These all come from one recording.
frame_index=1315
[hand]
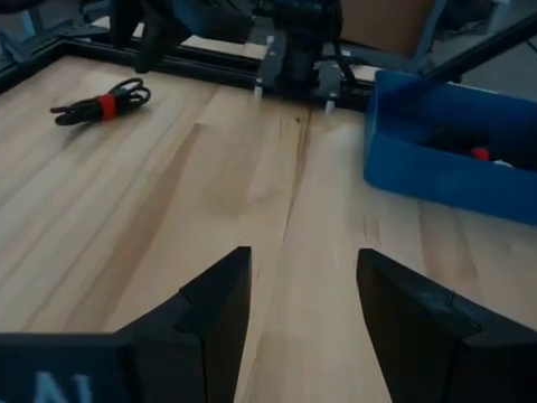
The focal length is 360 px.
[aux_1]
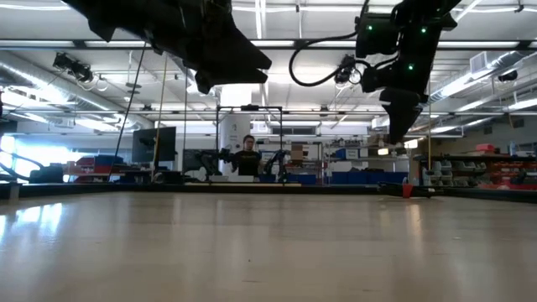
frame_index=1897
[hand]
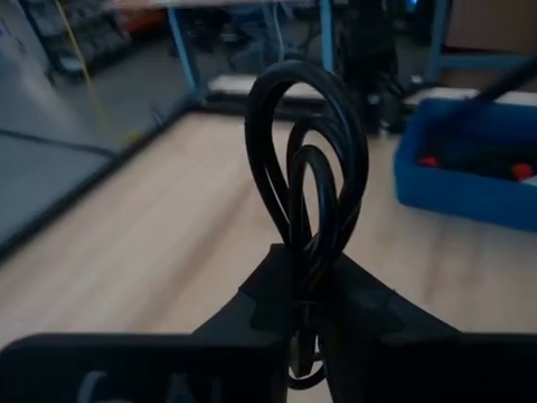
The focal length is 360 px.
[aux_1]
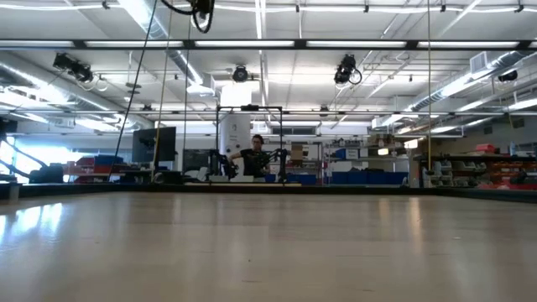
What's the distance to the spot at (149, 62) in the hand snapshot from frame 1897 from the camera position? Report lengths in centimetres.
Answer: About 396.7 cm.
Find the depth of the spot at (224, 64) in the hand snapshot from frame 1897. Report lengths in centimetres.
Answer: About 356.5 cm.
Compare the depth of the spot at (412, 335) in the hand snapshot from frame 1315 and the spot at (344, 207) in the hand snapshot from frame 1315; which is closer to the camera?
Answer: The spot at (412, 335) in the hand snapshot from frame 1315.
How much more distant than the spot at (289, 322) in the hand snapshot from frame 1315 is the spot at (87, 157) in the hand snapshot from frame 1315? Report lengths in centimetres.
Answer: About 11.3 cm.
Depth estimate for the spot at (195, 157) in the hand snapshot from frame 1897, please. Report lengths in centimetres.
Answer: About 64.4 cm.
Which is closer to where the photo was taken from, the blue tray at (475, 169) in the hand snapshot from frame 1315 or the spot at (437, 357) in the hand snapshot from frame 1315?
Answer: The spot at (437, 357) in the hand snapshot from frame 1315.
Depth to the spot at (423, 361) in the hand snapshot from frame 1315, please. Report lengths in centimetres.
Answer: About 6.9 cm.
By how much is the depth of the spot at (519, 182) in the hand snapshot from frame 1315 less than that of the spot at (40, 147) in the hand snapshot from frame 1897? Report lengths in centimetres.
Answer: 238.1 cm.
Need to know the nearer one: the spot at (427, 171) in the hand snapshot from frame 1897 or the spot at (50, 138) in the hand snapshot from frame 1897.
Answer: The spot at (427, 171) in the hand snapshot from frame 1897.
